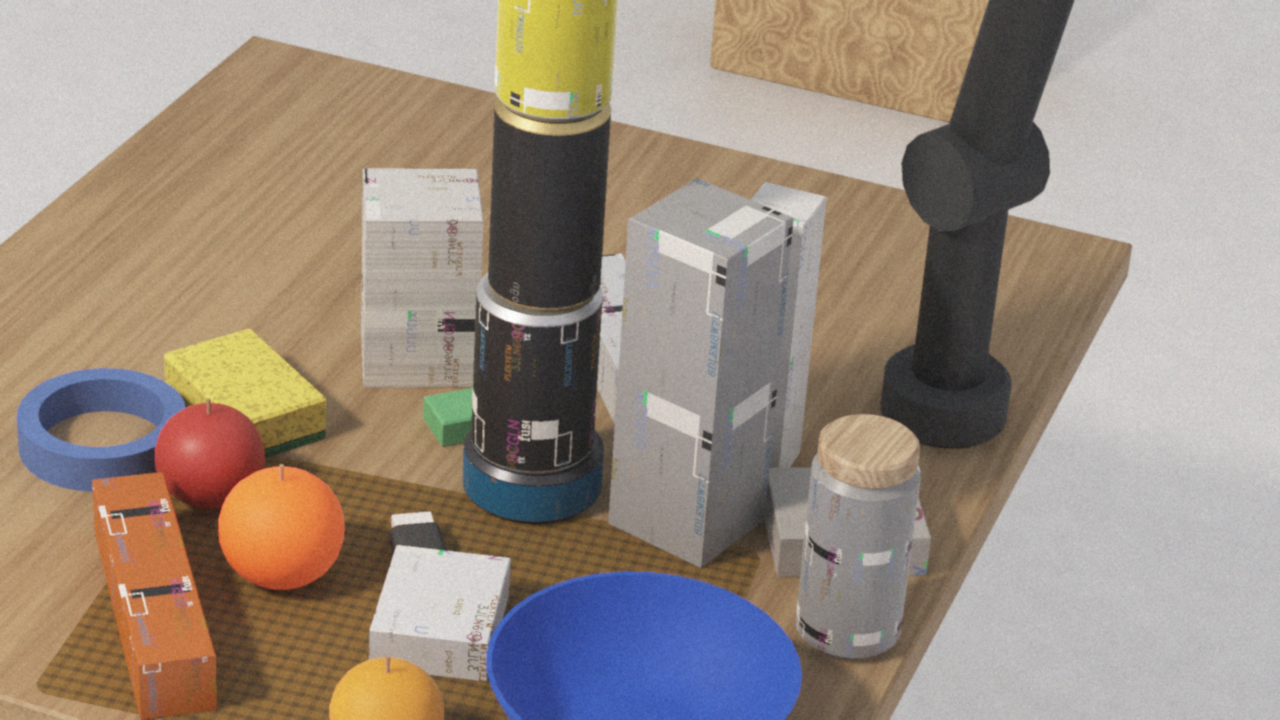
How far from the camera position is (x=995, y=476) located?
1917 mm

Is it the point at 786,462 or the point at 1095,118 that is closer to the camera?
the point at 786,462

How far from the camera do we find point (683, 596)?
1715 millimetres

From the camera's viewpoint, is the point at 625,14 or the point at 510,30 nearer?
the point at 510,30

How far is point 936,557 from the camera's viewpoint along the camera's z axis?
1839mm

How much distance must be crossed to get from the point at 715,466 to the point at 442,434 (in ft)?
0.674

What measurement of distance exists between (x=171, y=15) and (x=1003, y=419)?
6.754ft

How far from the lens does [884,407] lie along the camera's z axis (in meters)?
1.956

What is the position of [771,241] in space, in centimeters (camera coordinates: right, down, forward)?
(7.4, -6.7, 173.7)

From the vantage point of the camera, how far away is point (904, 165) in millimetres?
1875

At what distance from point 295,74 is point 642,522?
64.6 cm

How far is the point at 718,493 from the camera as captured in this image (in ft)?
5.894

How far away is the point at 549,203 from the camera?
1729 mm

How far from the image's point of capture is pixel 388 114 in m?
2.282

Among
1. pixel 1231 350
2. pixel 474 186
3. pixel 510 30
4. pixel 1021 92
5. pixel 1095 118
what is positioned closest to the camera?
pixel 510 30

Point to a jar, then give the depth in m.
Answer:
(858, 536), 1.695 m

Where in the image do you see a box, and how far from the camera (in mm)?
(420, 276), 1920 mm

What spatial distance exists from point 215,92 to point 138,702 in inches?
29.15

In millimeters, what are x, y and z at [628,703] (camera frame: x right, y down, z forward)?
(-6, 190, 1695)
